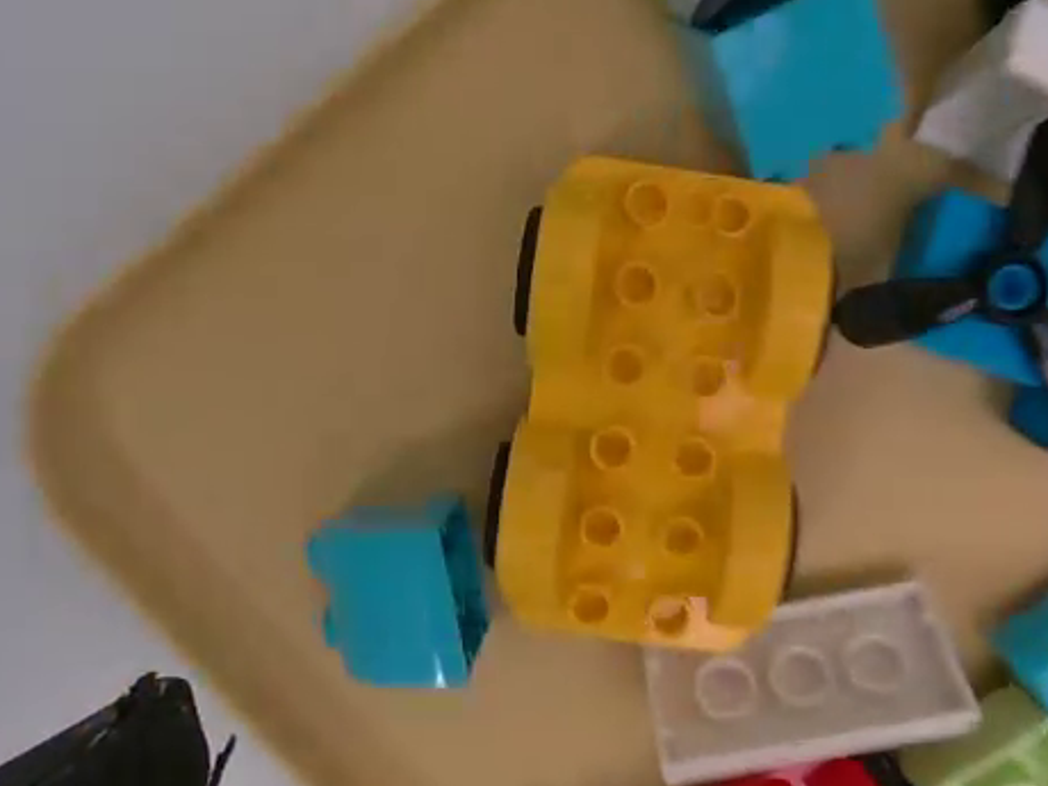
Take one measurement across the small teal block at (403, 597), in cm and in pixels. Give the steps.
Actual size ≈ 3.4 cm
Edges: (326, 608), (484, 586)
Size in pixels = √((484 - 326)² + (608 - 586)²) = 160 px
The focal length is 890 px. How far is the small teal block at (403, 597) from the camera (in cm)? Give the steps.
Distance = focal length × actual size / size in pixels = 890 × 3.4 / 160 = 18.9 cm
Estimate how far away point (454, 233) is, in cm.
19.9
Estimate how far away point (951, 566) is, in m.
0.21
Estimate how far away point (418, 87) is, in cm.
19.5
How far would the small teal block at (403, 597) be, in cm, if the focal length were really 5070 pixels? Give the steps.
Distance = focal length × actual size / size in pixels = 5070 × 3.4 / 160 = 107.7 cm
